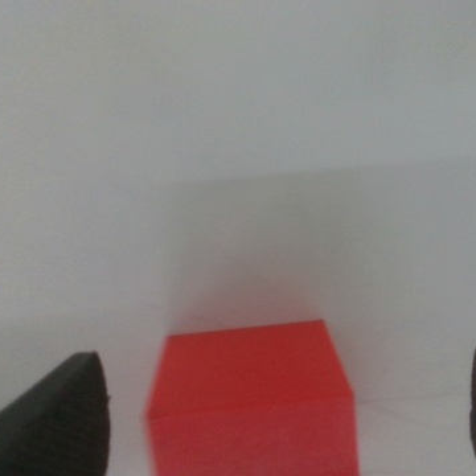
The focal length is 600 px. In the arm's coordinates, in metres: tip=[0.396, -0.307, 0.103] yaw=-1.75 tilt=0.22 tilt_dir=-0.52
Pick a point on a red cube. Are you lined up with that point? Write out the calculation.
Red cube: at (249, 415)
Where the gripper would land: (277, 292)
Offset right in the picture ≈ -0.011 m
Offset up in the picture ≈ -0.016 m
Picture right, in the arm's axes = (cos(yaw), sin(yaw)) = (cos(-1.75), sin(-1.75)) = (-0.178, -0.984)
Picture up, in the arm's axes = (-sin(yaw), cos(yaw)) = (0.984, -0.178)
Move = offset right * picture right + offset up * picture up = -0.011 * (-0.178, -0.984) + (-0.016) * (0.984, -0.178) = (-0.014, 0.014) m
New position = tip + move = (0.396, -0.307) + (-0.014, 0.014) = (0.382, -0.293) m
Length of the move = sqrt((-0.014)^2 + 0.014^2) = 0.01980 m
Lined up (within 0.02 m)? 0.01980 < 0.02, so yes
